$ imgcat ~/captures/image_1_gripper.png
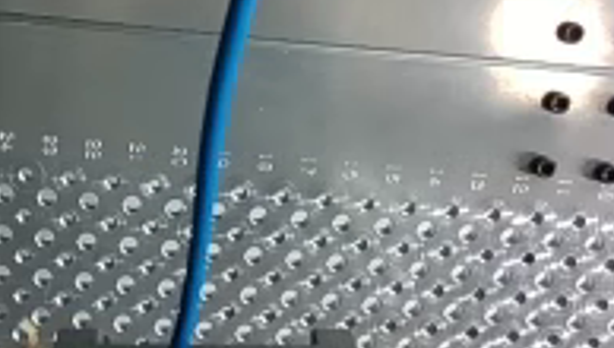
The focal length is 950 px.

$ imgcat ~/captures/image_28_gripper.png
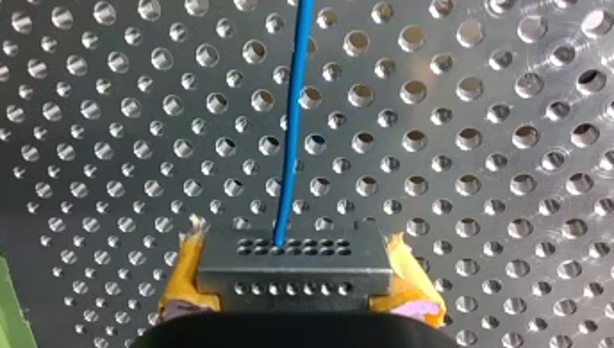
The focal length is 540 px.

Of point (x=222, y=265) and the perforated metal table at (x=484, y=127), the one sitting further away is the perforated metal table at (x=484, y=127).
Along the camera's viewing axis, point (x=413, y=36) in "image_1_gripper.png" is 438 mm out.
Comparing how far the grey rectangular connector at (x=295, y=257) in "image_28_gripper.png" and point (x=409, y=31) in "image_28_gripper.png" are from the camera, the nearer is the grey rectangular connector at (x=295, y=257) in "image_28_gripper.png".
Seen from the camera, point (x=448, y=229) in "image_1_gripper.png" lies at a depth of 461 mm.
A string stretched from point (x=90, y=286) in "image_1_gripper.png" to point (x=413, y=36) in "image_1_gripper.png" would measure 188 mm.
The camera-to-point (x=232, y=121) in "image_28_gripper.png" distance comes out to 226 mm.
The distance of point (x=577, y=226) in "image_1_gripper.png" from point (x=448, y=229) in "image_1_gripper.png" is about 61 mm.
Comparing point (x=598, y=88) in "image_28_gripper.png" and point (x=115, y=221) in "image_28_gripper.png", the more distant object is point (x=115, y=221) in "image_28_gripper.png".
